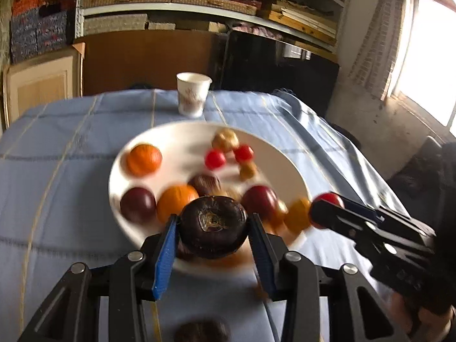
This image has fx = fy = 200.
[request] If someone denied that the dark purple-brown fruit at x=212, y=225 is farther from the camera than the paper cup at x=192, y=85, would they be wrong or right? Answer in JSON.
[reply] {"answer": "right"}
[request] If you spun the picture half a turn, which of the paper cup or the dark purple-brown fruit at x=212, y=225 would sit higher in the frame? Answer in JSON.
[reply] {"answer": "the dark purple-brown fruit"}
